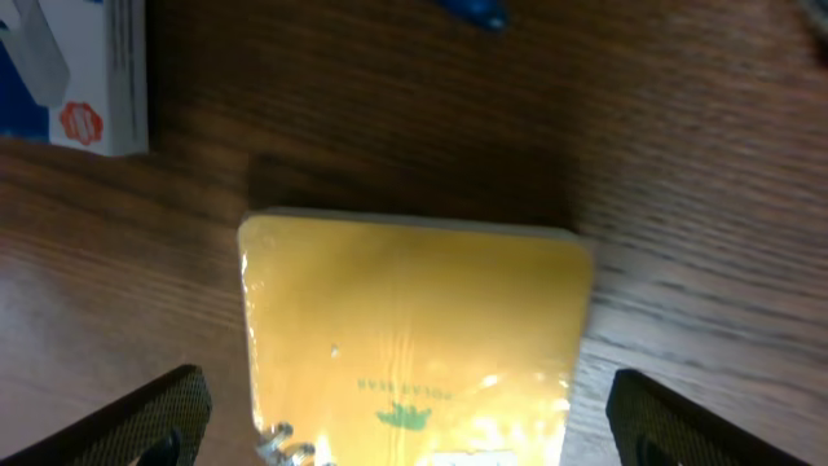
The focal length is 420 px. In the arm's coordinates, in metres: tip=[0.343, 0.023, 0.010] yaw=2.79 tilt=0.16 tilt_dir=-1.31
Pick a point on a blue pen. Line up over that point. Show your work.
Blue pen: pixel (487, 20)
Spot straight below the gripper: (412, 364)
Offset right in the image: about 0.014 m
Offset up in the image: about 0.078 m
Image right, in the arm's axes = (cos(yaw), sin(yaw)) = (cos(2.79), sin(2.79)) = (-0.939, 0.344)
Image up, in the arm's axes = (-sin(yaw), cos(yaw)) = (-0.344, -0.939)
Move = offset right * image right + offset up * image up = 0.014 * (-0.939, 0.344) + 0.078 * (-0.344, -0.939) = (-0.040, -0.068) m
Goal = tip + move = (0.343, 0.023) + (-0.040, -0.068) = (0.303, -0.045) m
Length of the move = sqrt((-0.040)^2 + (-0.068)^2) = 0.079 m
Lined up to begin with (within 0.02 m)? 0.079 >= 0.02, so no
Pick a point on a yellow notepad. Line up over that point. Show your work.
Yellow notepad: pixel (415, 312)
Spot straight below the gripper: (412, 364)
Offset right in the image: about 0.001 m
Offset up in the image: about 0.014 m
Image right, in the arm's axes = (cos(yaw), sin(yaw)) = (cos(2.79), sin(2.79)) = (-0.939, 0.344)
Image up, in the arm's axes = (-sin(yaw), cos(yaw)) = (-0.344, -0.939)
Move = offset right * image right + offset up * image up = 0.001 * (-0.939, 0.344) + 0.014 * (-0.344, -0.939) = (-0.006, -0.013) m
Goal = tip + move = (0.343, 0.023) + (-0.006, -0.013) = (0.337, 0.010) m
Length of the move = sqrt((-0.006)^2 + (-0.013)^2) = 0.014 m
Lined up to begin with (within 0.02 m)? 0.014 < 0.02, so yes
